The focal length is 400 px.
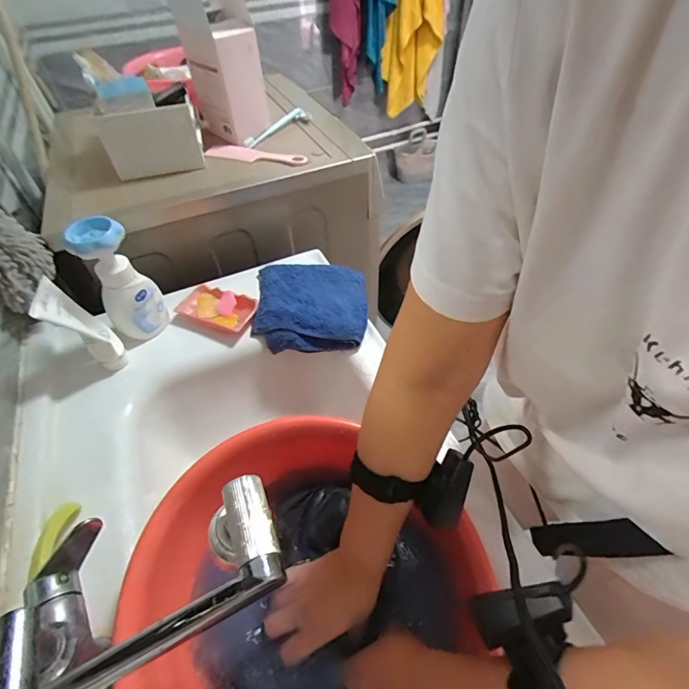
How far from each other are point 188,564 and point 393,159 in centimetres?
246.9

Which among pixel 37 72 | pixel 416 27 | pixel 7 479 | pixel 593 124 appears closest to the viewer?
pixel 593 124

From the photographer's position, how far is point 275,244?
0.844 m

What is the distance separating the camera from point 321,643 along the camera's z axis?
1.330ft

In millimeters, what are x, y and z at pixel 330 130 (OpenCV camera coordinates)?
(-55, -837, 1565)

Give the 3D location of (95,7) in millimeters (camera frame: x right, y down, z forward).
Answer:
(-748, -1011, 1200)

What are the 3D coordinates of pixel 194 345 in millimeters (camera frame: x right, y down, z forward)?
(-241, 2, 643)

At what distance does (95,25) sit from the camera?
4.163 ft

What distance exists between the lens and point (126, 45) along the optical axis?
1.411 m

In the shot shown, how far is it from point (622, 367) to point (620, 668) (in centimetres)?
17.9

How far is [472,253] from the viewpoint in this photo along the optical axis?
251 millimetres

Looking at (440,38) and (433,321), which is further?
(440,38)

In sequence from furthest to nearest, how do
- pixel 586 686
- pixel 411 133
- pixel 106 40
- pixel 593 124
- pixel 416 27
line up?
pixel 411 133, pixel 416 27, pixel 106 40, pixel 586 686, pixel 593 124

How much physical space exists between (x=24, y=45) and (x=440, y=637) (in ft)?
5.228

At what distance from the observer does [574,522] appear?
435 mm

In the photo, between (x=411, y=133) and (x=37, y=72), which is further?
(x=411, y=133)

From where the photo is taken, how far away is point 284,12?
1.652 m

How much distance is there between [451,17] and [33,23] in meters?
1.831

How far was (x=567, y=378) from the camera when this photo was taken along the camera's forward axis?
11.07 inches

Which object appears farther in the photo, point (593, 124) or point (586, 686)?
point (586, 686)

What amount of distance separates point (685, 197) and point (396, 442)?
0.240m

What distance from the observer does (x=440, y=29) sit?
1.982 m
